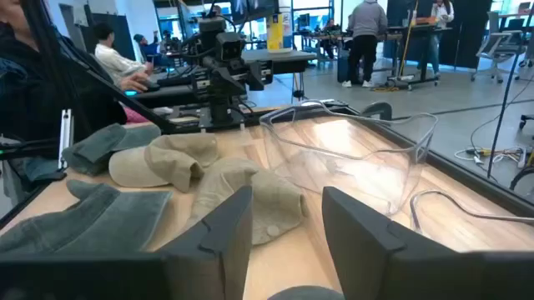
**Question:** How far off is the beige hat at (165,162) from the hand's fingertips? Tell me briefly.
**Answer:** About 0.400 meters straight-line.

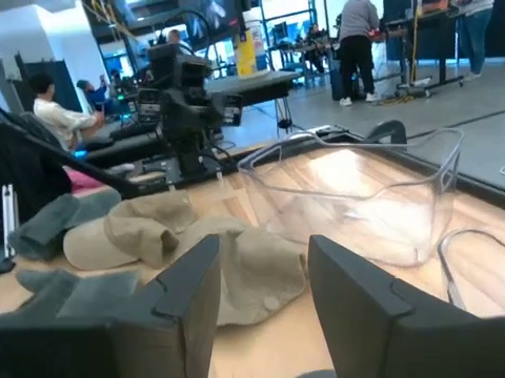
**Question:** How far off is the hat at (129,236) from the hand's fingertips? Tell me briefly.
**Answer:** About 0.404 meters straight-line.

